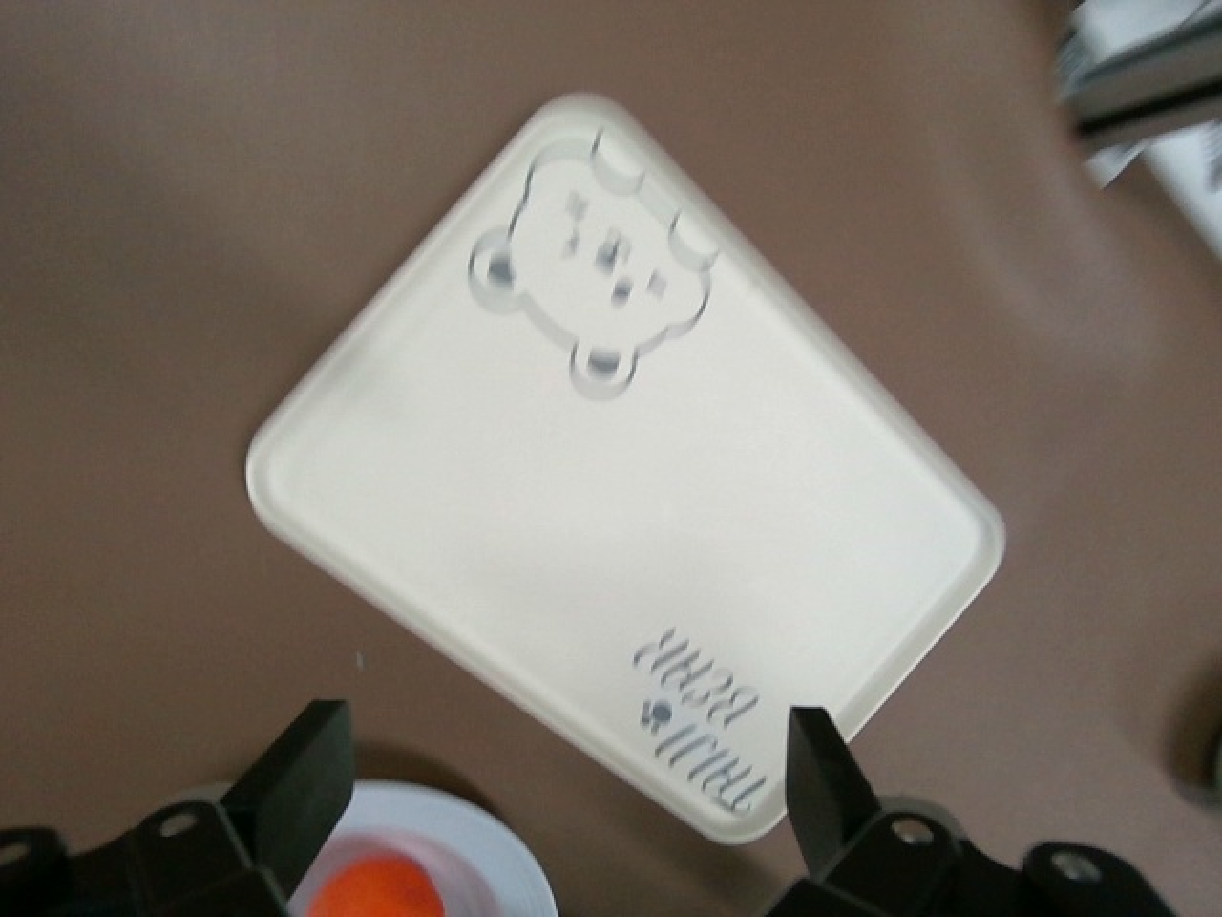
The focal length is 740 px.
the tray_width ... 0.384 m.
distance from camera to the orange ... 0.382 m.
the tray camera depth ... 0.408 m.
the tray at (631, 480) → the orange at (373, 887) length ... 0.252 m.
